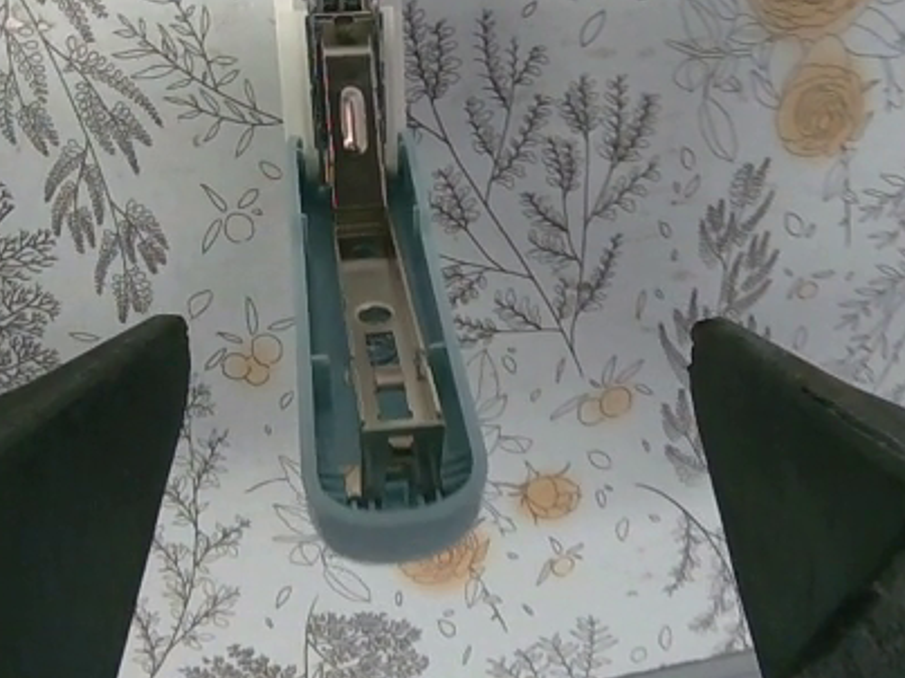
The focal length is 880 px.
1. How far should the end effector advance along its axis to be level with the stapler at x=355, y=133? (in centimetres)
5.5 cm
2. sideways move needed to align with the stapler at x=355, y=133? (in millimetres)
Left: 18 mm
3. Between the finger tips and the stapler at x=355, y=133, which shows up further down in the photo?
The finger tips
